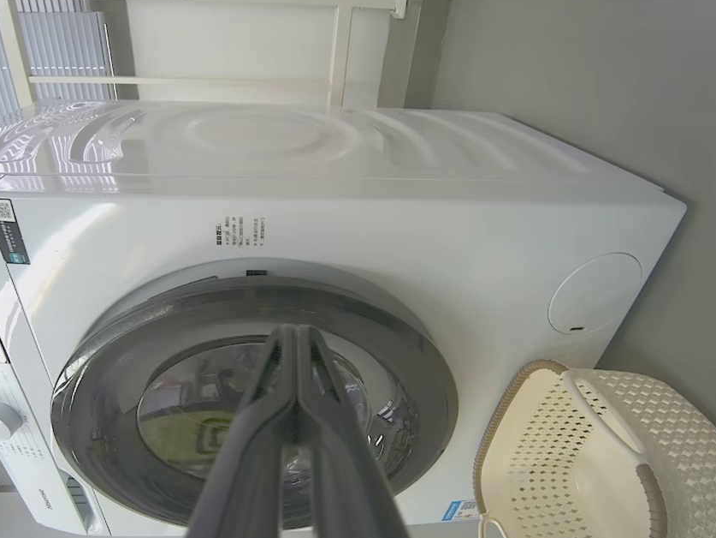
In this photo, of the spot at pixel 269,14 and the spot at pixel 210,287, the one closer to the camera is the spot at pixel 210,287.
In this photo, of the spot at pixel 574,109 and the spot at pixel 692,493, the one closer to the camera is the spot at pixel 692,493.
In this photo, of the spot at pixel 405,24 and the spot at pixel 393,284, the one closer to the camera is the spot at pixel 393,284.
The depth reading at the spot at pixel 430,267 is 41.6 centimeters.
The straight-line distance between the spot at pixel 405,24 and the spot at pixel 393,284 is 87.0 centimeters.
